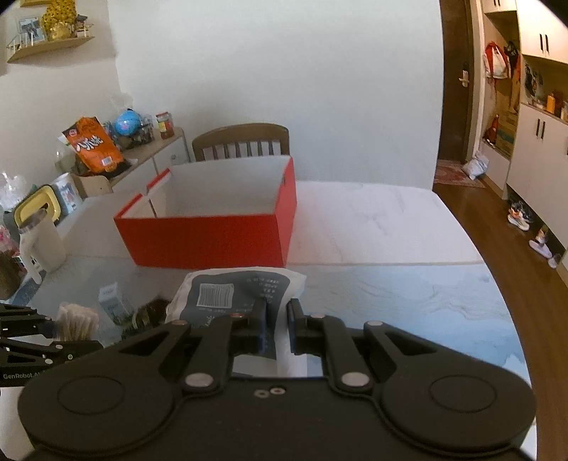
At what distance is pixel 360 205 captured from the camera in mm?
527

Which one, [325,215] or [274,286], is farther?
[325,215]

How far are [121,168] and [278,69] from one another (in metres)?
0.772

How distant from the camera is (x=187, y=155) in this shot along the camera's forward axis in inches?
50.52

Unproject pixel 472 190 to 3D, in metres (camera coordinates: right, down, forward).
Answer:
(1.849, -0.500, 1.993)

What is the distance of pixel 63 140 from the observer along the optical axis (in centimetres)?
67.2

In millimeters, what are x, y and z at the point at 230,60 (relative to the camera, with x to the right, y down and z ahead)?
(-220, -823, 970)

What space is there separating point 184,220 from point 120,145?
1.153m

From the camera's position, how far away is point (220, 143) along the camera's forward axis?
1.141 m

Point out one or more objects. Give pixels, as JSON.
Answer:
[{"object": "cream mug", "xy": [41, 245]}]

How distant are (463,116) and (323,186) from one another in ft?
8.773

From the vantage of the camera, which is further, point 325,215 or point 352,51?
point 352,51

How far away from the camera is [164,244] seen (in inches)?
15.28

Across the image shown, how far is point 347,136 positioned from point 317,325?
3.956 feet

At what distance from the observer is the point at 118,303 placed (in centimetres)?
29.3

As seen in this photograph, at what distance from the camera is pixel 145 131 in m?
1.157

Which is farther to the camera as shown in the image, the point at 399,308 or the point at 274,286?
the point at 399,308

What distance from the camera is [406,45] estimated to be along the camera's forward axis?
807 millimetres
